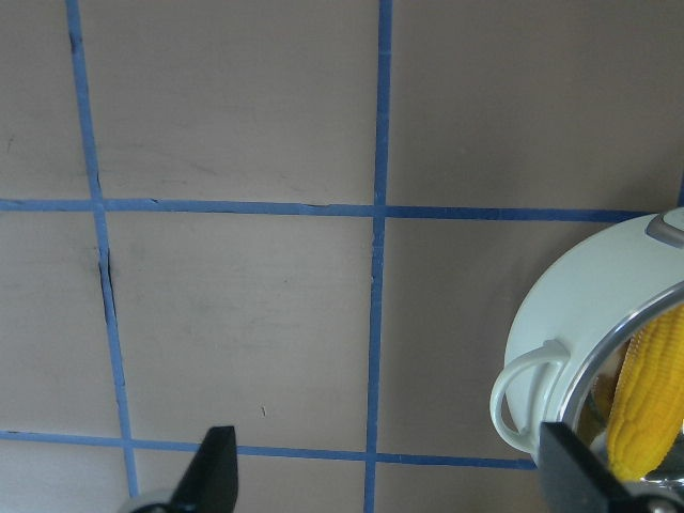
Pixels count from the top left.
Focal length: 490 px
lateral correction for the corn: 20 cm right
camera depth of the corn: 34 cm
